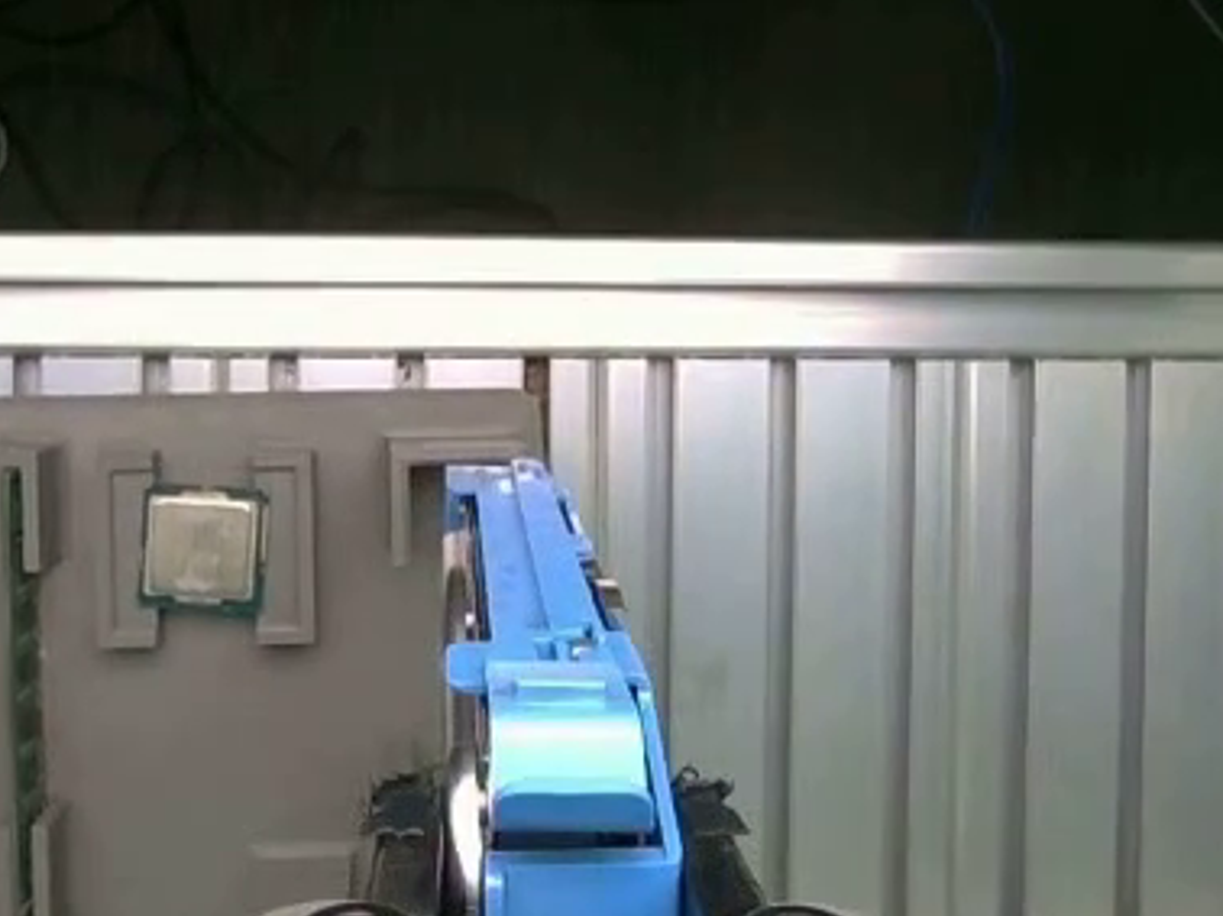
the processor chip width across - 3.4 cm
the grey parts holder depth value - 39.1 cm
